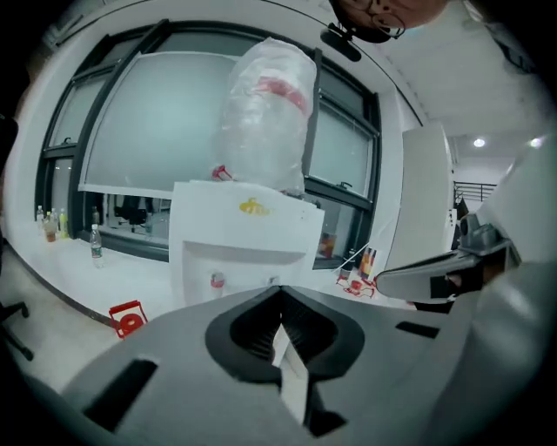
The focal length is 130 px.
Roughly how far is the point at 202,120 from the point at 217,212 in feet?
2.820

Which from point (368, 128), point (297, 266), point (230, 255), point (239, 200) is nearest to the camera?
point (239, 200)

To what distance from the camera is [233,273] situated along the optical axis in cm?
25.2

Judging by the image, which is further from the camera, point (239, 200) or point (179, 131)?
point (179, 131)

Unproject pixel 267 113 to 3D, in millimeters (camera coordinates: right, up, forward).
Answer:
(-26, 234, 233)

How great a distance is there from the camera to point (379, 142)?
1080 mm

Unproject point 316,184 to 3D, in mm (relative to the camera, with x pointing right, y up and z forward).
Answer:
(265, 279, 908)

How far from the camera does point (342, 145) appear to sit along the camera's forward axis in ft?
3.349

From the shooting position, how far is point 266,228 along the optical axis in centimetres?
22.7

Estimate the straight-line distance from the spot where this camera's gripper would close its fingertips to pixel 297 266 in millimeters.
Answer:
183

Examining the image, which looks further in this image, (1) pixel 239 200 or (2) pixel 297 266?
(2) pixel 297 266

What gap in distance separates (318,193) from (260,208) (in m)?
0.832

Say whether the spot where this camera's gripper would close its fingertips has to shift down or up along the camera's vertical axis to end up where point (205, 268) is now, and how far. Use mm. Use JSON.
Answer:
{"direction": "down", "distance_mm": 33}

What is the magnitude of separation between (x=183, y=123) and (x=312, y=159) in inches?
36.60

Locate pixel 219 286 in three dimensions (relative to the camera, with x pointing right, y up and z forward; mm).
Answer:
(-102, -108, 202)

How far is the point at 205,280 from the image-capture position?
0.736 feet

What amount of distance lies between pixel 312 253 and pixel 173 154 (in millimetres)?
925

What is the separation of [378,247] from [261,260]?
1.278 m

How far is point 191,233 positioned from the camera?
190mm

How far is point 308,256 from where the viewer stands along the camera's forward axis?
27.6 cm

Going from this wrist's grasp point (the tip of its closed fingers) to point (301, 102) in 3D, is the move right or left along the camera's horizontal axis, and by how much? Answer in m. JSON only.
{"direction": "right", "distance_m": 0.047}

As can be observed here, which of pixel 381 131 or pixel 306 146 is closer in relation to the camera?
pixel 306 146

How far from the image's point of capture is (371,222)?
1154 mm

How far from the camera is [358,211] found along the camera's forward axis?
1.283 meters

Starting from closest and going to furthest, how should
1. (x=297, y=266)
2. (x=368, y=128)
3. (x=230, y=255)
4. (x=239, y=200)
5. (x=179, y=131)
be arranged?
(x=239, y=200)
(x=230, y=255)
(x=297, y=266)
(x=179, y=131)
(x=368, y=128)

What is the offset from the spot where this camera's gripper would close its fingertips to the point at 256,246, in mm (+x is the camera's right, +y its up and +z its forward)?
(-49, 11, 116)

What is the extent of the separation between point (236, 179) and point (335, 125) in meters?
1.193
